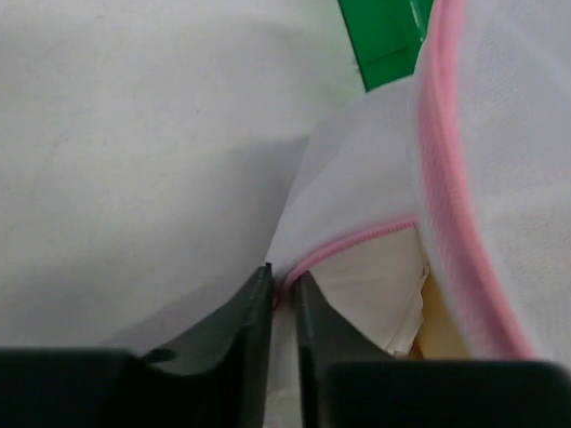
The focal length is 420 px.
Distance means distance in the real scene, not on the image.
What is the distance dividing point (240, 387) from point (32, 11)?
0.17 meters

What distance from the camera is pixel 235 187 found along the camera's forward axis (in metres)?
0.23

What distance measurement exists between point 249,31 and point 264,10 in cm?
2.6

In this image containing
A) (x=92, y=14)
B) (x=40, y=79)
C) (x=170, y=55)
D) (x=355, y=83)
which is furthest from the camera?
(x=355, y=83)

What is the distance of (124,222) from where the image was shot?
0.18 m

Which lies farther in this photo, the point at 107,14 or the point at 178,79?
the point at 178,79

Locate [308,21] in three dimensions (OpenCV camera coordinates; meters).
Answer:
(0.017, -0.139, 0.308)

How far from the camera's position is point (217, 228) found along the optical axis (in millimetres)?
214

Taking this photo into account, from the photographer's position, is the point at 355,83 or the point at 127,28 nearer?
the point at 127,28

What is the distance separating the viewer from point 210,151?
218mm

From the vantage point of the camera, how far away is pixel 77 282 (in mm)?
159

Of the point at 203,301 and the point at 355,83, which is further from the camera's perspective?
the point at 355,83

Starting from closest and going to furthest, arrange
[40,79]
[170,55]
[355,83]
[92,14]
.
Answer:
[40,79] < [92,14] < [170,55] < [355,83]

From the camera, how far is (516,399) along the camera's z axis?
0.099ft

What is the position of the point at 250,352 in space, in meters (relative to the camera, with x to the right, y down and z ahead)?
(-0.007, 0.027, 0.083)

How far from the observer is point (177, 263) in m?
0.19

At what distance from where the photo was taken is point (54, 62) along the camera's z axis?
166 mm

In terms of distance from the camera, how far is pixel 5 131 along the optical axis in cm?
15.0

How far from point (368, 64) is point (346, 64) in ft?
0.06

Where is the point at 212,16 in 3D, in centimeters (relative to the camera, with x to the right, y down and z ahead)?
(-4.0, -10.8, 23.5)

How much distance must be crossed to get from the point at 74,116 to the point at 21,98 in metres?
0.02

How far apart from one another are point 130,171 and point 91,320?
0.207 feet
